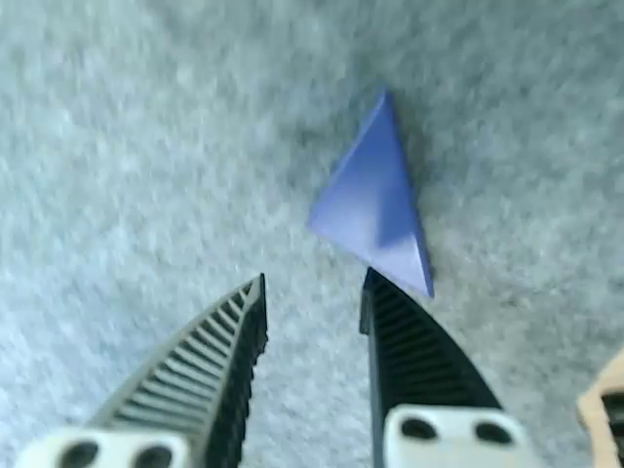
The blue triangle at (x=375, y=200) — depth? around 15 cm
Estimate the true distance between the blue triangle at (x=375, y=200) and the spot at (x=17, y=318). around 19 cm
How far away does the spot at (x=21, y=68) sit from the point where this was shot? around 17 cm
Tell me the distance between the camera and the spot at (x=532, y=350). around 16 cm
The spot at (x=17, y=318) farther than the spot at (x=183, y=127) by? around 5 cm
